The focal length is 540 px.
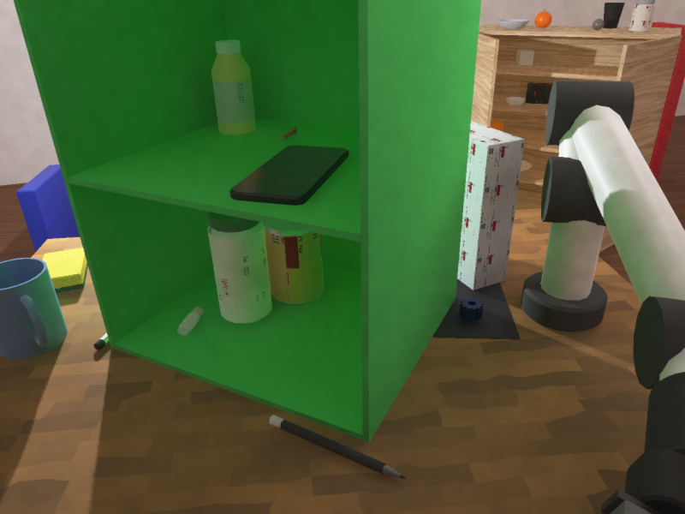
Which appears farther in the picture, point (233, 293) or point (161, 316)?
point (161, 316)

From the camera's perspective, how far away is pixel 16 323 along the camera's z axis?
62.8cm

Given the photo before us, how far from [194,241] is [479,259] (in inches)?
15.66

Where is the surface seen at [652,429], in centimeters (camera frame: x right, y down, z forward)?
(21.3, 11.8, 36.8)

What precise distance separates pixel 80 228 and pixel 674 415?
0.574 meters

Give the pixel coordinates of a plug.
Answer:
[190,321]

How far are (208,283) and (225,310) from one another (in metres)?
0.115

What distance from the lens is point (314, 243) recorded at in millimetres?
697

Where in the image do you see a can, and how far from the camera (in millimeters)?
(294, 264), 694 millimeters

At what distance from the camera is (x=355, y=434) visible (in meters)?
0.524

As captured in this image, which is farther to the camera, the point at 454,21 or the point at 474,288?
the point at 474,288

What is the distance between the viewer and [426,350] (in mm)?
644

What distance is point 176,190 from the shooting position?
20.32 inches

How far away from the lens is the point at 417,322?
59.2 cm

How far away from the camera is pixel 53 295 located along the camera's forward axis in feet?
2.173

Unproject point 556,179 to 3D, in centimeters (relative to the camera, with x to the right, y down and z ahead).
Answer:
(24.2, -8.7, 60.6)

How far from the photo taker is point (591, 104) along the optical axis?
62.4 cm

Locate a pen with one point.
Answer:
(334,446)

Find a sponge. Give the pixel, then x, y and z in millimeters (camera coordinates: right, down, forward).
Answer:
(67, 269), at (-409, 18, 798)

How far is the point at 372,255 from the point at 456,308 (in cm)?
32.6

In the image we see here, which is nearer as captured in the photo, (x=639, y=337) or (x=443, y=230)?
(x=639, y=337)
